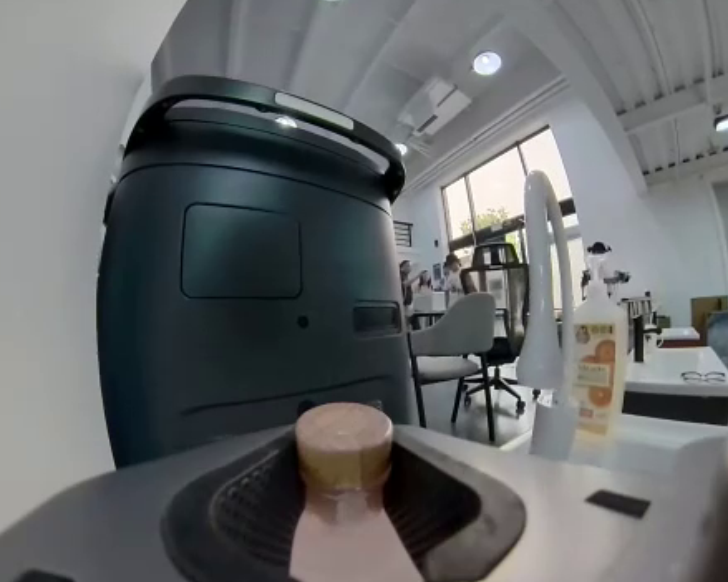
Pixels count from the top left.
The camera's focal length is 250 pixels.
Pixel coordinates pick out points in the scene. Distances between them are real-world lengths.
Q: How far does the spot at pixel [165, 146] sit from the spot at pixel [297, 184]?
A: Somewhere around 7.8 inches.
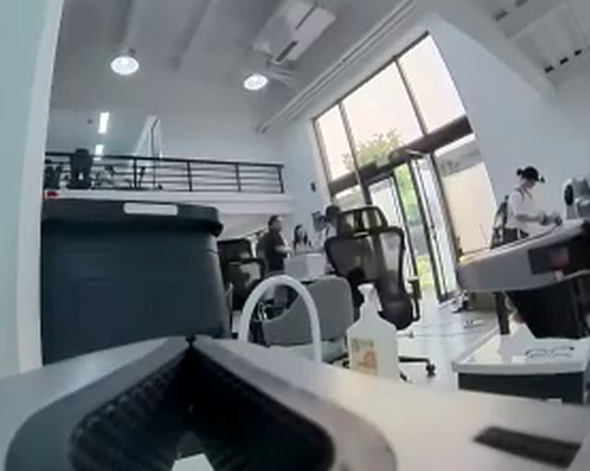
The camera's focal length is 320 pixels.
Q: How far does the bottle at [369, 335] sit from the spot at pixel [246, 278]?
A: Somewhere around 63.5 inches.
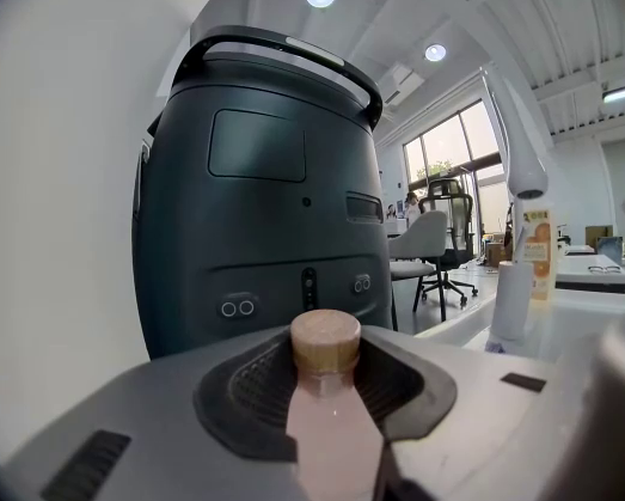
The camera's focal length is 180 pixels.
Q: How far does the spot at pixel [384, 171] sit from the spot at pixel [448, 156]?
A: Somewhere around 80.8 inches.
